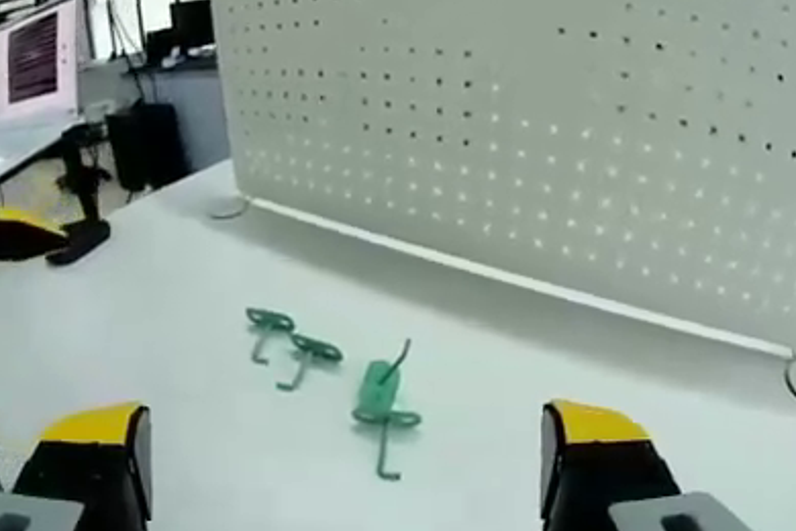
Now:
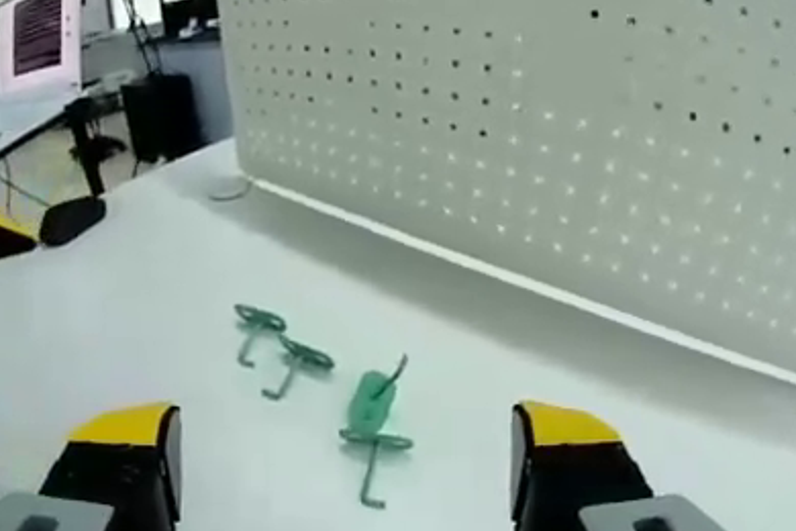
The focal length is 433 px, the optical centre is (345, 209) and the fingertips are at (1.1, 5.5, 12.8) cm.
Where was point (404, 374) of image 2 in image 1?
[407, 359]
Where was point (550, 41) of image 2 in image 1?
[525, 57]
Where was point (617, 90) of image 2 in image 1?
[587, 98]
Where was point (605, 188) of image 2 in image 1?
[577, 185]
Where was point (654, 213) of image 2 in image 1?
[625, 205]
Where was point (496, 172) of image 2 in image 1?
[479, 177]
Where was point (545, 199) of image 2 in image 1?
[525, 198]
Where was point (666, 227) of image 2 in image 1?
[636, 217]
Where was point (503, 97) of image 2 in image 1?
[483, 109]
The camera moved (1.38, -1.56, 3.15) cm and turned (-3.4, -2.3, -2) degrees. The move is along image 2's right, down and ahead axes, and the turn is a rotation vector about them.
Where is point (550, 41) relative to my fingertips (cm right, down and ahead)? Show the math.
Match in image 1: (525, 57)
Lens distortion: too large to triangulate
Depth by eye ≈ 25.4 cm
Right of the camera ≈ 13.9 cm
Down from the camera ≈ -11.4 cm
From the fingertips = (right, down, depth) - fingertips = (13.9, -11.4, 25.4) - (1.1, 5.5, 12.8) = (12.8, -16.9, 12.6) cm
If I closed now, would that point be between the fingertips? no
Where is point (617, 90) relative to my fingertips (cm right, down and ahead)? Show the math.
Match in image 1: (587, 98)
Lens distortion: too large to triangulate
Depth by eye ≈ 23.8 cm
Right of the camera ≈ 18.0 cm
Down from the camera ≈ -7.9 cm
From the fingertips = (right, down, depth) - fingertips = (18.0, -7.9, 23.8) - (1.1, 5.5, 12.8) = (16.9, -13.4, 11.0) cm
If I closed now, would that point be between the fingertips? no
